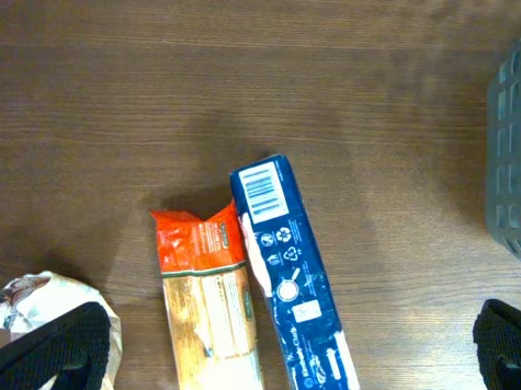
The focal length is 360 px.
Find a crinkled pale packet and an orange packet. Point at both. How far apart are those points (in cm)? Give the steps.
Crinkled pale packet: pixel (41, 310), depth ≈ 31.0 cm
Orange packet: pixel (210, 294), depth ≈ 32.5 cm
Offset across the image ≈ 14.6 cm
Depth offset = 32.5 − 31.0 = 1.5 cm
Total distance = √(offset across the image² + depth offset²) = √(14.6² + 1.5²) = 14.7 cm
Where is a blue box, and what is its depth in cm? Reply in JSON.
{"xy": [285, 284], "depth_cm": 29.5}
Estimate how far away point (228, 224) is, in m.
0.331
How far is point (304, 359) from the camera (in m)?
0.294
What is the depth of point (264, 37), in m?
0.384
